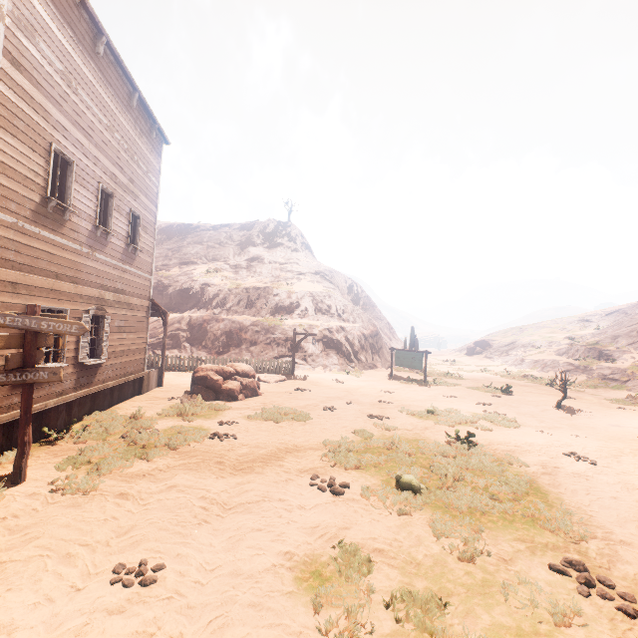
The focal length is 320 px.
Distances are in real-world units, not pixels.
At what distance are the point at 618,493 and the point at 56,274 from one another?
14.0m

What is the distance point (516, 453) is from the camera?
353 inches

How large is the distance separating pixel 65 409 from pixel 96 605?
687 centimetres

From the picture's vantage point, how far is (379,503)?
6016 mm

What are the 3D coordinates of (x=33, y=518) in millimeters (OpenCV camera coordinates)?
(-4284, 2998, 4785)

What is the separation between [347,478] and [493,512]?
2800 millimetres

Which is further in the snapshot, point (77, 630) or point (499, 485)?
point (499, 485)

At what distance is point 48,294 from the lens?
7.66 m

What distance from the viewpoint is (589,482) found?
740 cm

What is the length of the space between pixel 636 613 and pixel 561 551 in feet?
3.77

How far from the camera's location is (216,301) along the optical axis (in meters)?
29.6

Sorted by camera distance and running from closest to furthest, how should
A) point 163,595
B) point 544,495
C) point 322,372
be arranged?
point 163,595 → point 544,495 → point 322,372

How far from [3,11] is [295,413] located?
39.0ft

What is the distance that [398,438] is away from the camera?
8.96m

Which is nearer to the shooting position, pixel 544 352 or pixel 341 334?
pixel 341 334

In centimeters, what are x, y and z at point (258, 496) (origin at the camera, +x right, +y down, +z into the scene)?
(-113, 334, 599)

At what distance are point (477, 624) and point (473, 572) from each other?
0.86 metres

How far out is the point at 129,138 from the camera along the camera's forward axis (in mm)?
11031

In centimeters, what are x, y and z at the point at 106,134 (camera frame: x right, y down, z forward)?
(-644, -560, 966)

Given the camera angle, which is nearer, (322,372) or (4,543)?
(4,543)

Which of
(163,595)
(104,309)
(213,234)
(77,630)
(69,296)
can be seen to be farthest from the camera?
(213,234)

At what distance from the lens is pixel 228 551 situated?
4527 mm

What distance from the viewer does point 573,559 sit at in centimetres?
456
